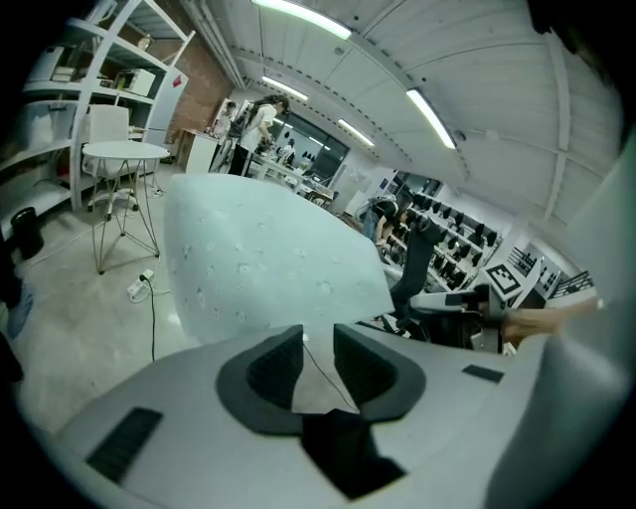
The surface at 404,149 or the surface at 450,297: which one is farther away from the camera?
=> The surface at 404,149
Find the distance between the surface at 302,185 and the camera.
=> About 2.23 meters
I'd like to know which is nearer the camera: the surface at 430,150 or the surface at 224,125.
=> The surface at 224,125
